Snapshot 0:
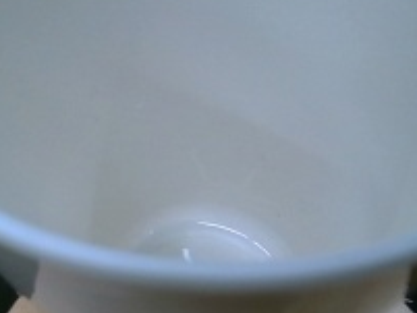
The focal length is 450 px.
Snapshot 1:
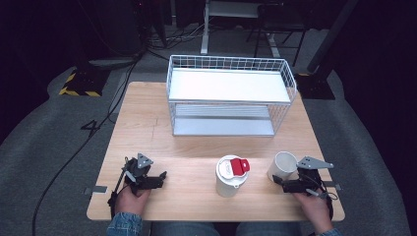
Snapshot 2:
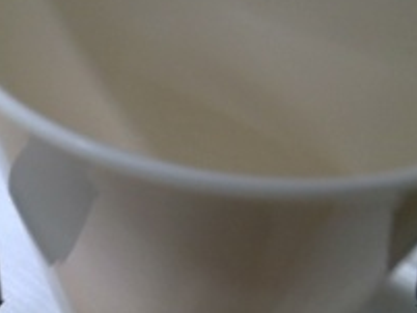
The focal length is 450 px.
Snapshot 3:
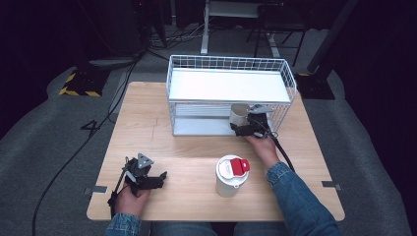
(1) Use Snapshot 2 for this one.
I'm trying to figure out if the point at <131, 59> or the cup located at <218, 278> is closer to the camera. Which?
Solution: cup located at <218, 278>
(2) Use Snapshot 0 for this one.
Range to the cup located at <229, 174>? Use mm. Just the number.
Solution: 119
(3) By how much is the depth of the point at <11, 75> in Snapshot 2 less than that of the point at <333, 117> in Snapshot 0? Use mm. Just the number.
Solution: 25
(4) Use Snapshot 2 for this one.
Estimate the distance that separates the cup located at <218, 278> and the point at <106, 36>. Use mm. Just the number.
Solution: 62
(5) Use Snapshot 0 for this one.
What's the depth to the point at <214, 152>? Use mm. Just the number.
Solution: 113
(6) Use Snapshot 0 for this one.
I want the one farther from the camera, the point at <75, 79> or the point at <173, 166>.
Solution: point at <173, 166>
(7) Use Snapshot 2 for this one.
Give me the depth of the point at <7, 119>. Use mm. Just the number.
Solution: 40
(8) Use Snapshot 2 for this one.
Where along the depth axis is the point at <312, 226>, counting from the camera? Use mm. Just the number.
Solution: 41
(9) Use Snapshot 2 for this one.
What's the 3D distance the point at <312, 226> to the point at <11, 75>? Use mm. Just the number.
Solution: 54
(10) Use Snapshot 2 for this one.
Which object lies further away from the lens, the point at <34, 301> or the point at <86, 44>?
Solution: point at <34, 301>
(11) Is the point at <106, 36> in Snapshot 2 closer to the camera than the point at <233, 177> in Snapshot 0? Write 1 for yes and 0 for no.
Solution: 1
